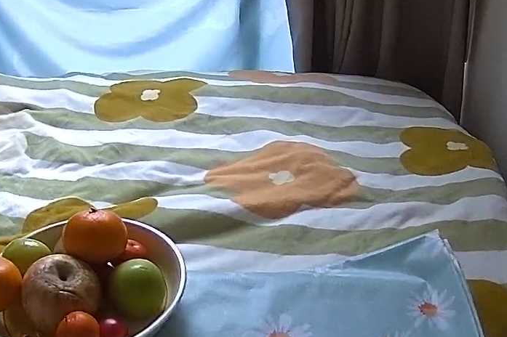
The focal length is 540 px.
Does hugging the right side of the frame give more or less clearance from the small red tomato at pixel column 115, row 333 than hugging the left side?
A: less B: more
B: more
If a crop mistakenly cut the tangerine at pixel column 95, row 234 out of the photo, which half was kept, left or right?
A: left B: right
B: right
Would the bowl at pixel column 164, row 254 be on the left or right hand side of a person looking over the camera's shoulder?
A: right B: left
B: left
